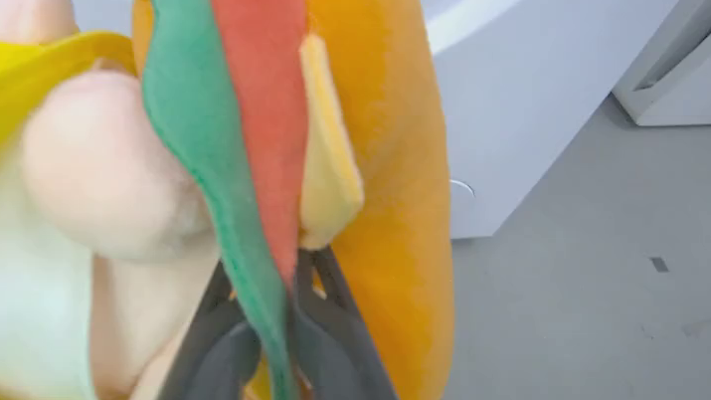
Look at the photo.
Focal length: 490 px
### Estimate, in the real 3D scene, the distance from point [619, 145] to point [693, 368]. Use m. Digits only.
0.325

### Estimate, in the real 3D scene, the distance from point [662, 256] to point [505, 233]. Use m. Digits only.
0.198

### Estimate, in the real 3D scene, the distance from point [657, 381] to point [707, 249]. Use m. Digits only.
0.220

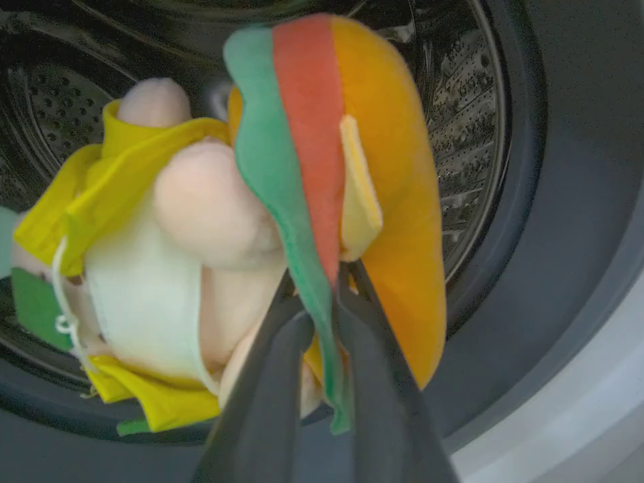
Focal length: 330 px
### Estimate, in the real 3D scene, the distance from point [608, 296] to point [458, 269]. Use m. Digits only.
0.090

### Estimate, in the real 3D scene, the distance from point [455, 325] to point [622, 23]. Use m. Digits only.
0.191

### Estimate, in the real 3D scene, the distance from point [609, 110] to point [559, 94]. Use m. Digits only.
0.023

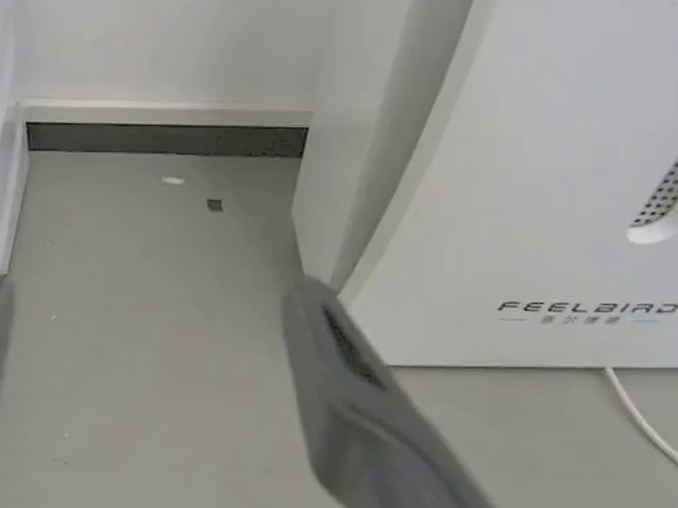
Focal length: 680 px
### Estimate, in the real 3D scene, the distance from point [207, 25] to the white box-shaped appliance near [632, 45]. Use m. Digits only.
0.449

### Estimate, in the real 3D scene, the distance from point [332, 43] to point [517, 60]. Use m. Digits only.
0.216

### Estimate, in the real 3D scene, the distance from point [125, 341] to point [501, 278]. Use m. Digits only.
0.317

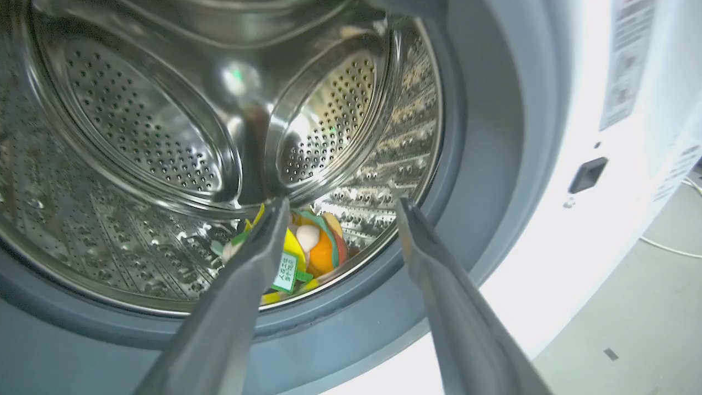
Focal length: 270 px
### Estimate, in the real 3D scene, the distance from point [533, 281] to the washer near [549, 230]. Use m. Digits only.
0.067

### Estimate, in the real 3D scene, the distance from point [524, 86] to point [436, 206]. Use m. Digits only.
0.129

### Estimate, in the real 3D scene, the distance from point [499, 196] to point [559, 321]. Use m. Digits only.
0.223

